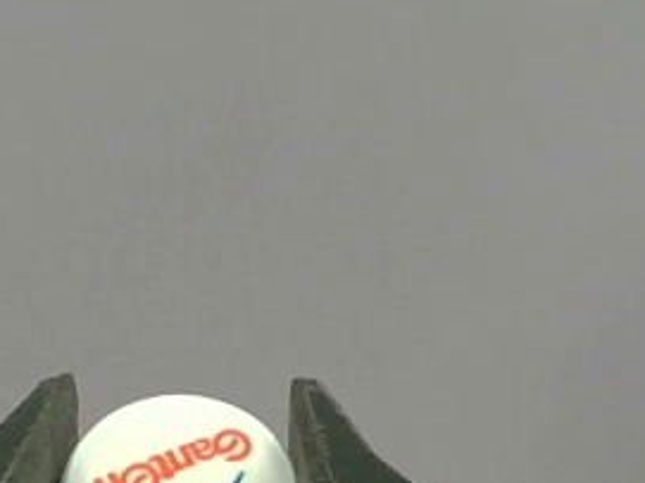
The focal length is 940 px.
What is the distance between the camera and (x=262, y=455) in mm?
119

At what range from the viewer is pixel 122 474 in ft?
0.374

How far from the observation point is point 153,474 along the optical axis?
11.5 cm

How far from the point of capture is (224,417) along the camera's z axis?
0.122 metres
